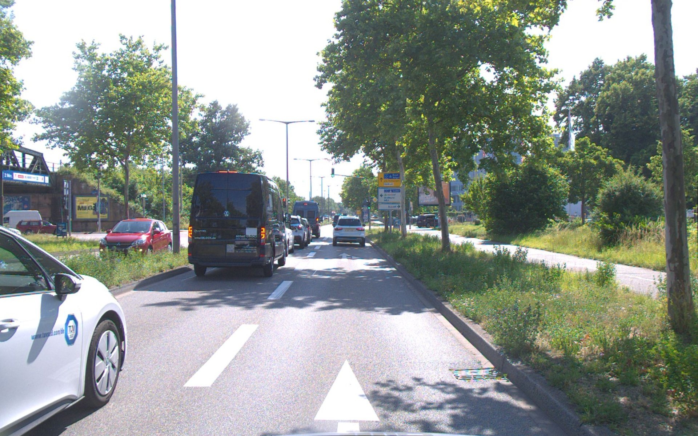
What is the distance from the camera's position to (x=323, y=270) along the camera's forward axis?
1730 cm

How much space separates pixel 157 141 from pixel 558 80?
78.8ft

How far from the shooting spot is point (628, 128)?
70.6 metres

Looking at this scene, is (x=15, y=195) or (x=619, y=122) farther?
(x=619, y=122)

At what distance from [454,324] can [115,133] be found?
3119 centimetres

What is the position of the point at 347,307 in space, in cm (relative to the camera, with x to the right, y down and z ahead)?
(-12, 154, 1020)

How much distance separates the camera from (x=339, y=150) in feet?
158

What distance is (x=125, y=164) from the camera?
4252cm

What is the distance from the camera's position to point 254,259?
14.2 meters

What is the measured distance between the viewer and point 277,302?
10.6 metres

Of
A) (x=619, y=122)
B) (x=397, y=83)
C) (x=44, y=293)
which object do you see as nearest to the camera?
(x=44, y=293)

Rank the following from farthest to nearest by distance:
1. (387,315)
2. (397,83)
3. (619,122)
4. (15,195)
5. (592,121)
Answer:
(592,121) → (619,122) → (15,195) → (397,83) → (387,315)

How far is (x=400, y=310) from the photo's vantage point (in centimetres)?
1010

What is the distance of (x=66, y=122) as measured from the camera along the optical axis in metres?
35.0

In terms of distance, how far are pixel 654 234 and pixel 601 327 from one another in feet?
57.5

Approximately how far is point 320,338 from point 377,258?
14882mm

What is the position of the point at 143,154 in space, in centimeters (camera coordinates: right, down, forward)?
(-1514, -410, 4198)

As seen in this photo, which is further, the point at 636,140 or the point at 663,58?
the point at 636,140

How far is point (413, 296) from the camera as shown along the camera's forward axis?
11.8m

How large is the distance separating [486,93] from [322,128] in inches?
1124

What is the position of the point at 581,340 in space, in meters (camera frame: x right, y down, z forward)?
(2.45, 1.29, 6.34)

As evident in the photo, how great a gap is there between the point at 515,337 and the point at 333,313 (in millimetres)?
3962

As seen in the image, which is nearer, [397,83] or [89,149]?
[397,83]
